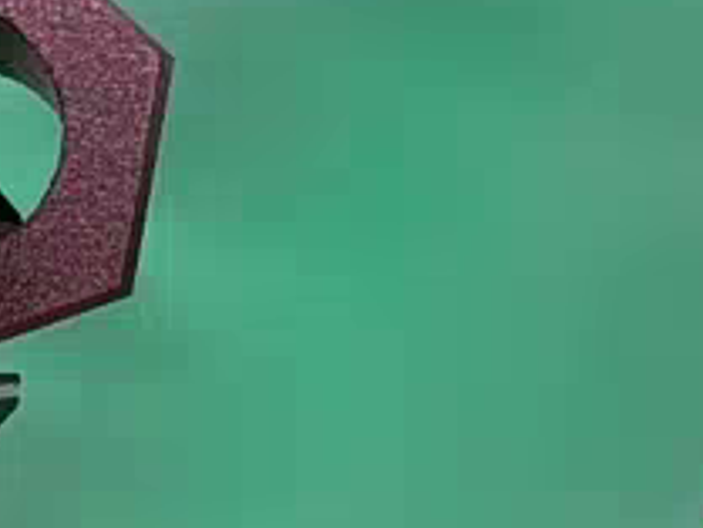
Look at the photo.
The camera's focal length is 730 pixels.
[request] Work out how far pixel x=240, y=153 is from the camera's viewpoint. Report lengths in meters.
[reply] 0.421 meters
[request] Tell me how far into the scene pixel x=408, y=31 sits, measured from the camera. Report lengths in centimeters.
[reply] 44.1 centimeters
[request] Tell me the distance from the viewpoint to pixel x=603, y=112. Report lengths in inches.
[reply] 18.2 inches
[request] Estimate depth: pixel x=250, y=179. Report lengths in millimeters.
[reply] 421 millimeters
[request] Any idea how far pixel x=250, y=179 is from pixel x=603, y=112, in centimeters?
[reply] 22.2 centimeters
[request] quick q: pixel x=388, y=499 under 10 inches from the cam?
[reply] no
